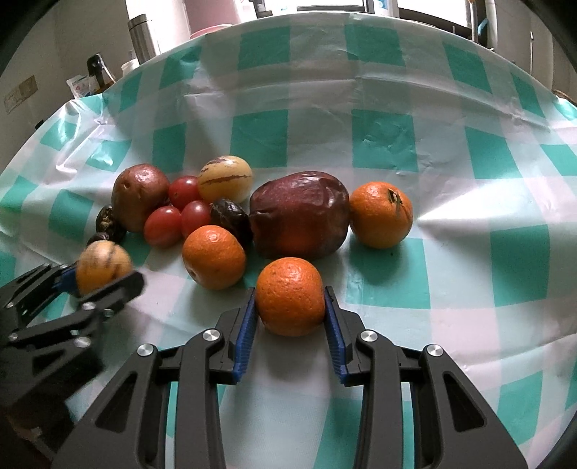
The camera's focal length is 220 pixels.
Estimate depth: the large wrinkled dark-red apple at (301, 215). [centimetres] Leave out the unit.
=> 11.8
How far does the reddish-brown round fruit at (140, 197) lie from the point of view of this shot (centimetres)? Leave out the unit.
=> 15.5
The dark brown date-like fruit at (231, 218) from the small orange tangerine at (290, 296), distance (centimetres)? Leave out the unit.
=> 6.9
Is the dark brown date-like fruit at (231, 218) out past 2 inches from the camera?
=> Yes.
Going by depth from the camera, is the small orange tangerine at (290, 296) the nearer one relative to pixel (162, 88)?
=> Yes.
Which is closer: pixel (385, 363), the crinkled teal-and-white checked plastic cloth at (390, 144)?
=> pixel (385, 363)
